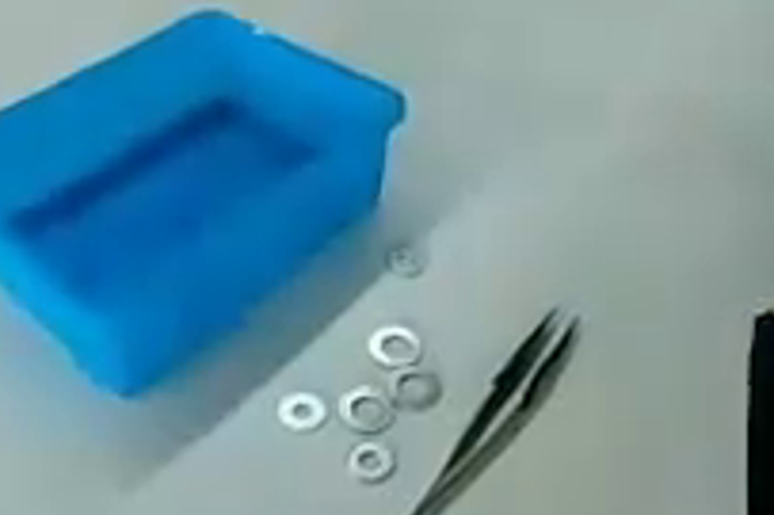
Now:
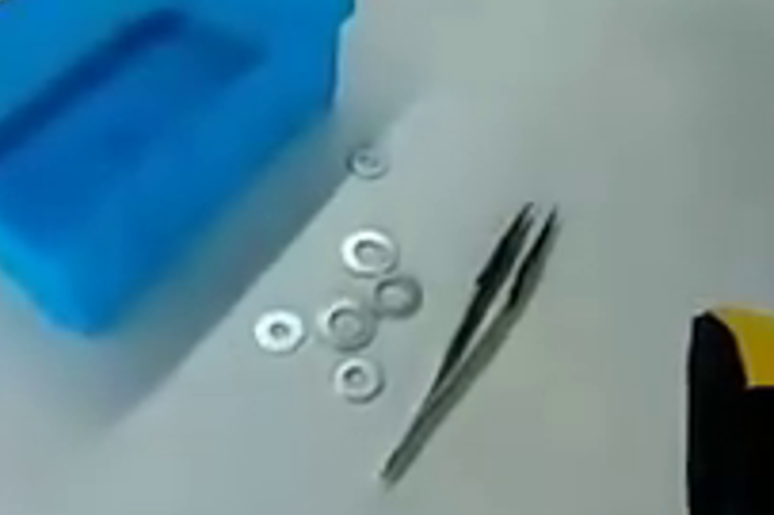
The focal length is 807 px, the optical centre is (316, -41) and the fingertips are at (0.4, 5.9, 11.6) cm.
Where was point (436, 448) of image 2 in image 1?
out of view
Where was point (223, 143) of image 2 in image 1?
[270, 230]
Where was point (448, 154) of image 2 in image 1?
[482, 259]
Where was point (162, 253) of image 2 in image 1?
[204, 329]
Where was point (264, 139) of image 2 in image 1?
[310, 230]
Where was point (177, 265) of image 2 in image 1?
[217, 341]
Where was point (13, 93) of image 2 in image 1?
[74, 164]
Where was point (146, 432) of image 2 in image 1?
[171, 492]
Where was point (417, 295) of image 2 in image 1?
[437, 389]
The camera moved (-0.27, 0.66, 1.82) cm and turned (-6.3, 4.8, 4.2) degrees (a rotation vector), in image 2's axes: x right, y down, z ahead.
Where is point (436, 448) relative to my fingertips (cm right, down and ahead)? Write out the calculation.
Match in image 1: out of view, so can't triangulate
Depth by eye: about 20.5 cm
Right of the camera: about 3.6 cm
Down from the camera: about 14.5 cm
From the fingertips = (right, down, depth) - fingertips = (3.6, 14.5, 20.5) - (0.4, 5.9, 11.6) = (3.2, 8.6, 8.9) cm
Is that point where the fingertips would close? no
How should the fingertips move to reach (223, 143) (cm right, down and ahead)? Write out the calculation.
Match in image 1: (270, 230)
Lens distortion: small
Corrected for the turn = (270, 230) rotated by (6.3, -4.8, -4.2) degrees = (221, 141)
Disparity in x = 221 - 223 = -2 px, too small to triangulate
Depth by eye: about 26.8 cm
Right of the camera = (x - centre x) * depth / focal length = (223 - 316) * 26.8 / 807 = -3.1 cm
Down from the camera = (y - centre y) * depth / focal length = (143 - (-41)) * 26.8 / 807 = 6.1 cm
From the fingertips = (right, down, depth) - fingertips = (-3.1, 6.1, 26.8) - (0.4, 5.9, 11.6) = (-3.5, 0.2, 15.2) cm
Is that point where the fingertips would close? no
